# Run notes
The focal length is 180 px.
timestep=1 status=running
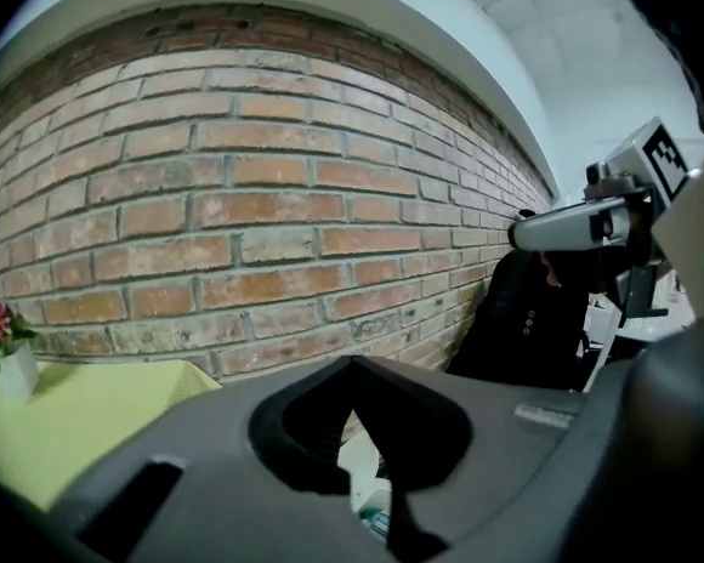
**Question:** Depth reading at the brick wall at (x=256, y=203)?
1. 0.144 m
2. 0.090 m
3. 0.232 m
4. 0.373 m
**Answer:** 3.

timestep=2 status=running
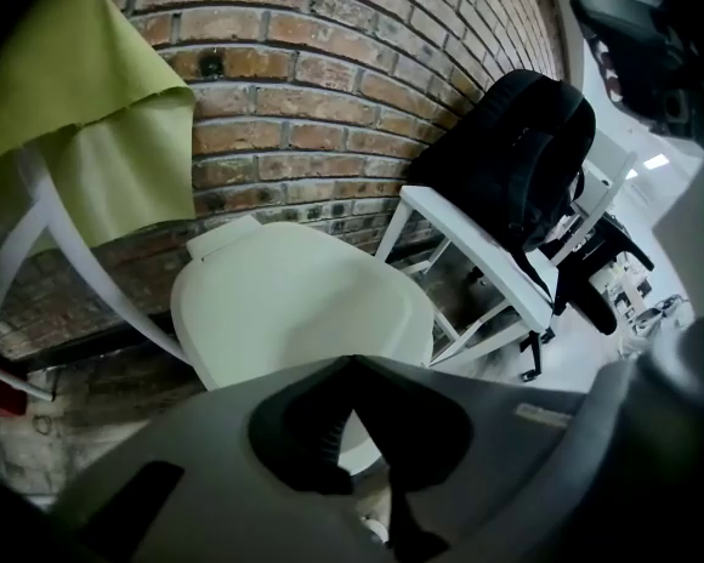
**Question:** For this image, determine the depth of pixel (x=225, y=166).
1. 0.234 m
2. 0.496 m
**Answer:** 1.

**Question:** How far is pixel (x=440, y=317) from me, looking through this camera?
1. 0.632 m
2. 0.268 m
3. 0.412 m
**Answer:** 1.

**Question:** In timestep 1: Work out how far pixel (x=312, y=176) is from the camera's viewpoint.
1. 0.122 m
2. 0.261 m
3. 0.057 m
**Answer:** 2.

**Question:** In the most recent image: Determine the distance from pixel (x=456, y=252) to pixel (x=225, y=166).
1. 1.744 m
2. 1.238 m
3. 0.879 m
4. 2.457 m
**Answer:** 2.

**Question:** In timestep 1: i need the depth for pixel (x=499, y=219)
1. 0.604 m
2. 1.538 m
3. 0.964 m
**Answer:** 1.

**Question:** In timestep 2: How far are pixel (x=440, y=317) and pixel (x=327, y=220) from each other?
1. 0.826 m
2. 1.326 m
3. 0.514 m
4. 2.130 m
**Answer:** 3.

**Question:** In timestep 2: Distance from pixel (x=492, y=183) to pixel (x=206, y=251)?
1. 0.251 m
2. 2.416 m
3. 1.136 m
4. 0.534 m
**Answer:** 4.

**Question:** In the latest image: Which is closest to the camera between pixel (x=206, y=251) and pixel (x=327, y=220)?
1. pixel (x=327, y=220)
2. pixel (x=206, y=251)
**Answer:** 2.

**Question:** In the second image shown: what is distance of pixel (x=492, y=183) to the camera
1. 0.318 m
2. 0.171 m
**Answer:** 1.

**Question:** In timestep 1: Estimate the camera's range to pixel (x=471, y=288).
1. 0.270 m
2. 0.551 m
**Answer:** 2.

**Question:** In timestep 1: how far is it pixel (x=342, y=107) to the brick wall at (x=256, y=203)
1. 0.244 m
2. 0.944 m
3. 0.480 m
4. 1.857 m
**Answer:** 1.

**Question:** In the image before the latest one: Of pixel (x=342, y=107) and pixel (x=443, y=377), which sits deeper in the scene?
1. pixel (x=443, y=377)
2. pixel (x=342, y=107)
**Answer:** 2.

